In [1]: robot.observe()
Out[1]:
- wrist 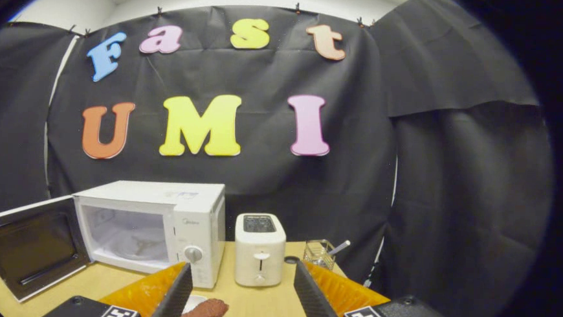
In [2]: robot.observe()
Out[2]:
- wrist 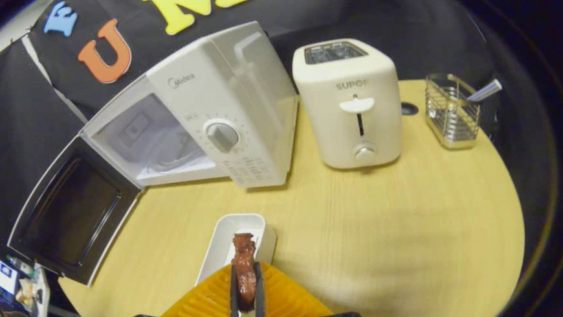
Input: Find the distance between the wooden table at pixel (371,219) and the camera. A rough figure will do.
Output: around 234 mm
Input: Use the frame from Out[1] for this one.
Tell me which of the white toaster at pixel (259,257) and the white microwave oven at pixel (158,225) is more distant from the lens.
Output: the white microwave oven
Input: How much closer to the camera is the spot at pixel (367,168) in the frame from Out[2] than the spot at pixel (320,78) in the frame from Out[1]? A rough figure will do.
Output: 614 mm
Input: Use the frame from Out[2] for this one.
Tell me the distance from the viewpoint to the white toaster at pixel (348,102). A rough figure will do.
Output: around 215 mm
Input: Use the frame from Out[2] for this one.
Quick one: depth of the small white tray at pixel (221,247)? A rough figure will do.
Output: around 233 mm
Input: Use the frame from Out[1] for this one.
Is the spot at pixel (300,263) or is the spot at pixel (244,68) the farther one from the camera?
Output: the spot at pixel (244,68)
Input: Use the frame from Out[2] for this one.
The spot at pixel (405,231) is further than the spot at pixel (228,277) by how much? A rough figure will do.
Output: around 101 mm
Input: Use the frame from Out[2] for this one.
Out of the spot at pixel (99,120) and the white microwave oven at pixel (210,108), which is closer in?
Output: the white microwave oven at pixel (210,108)
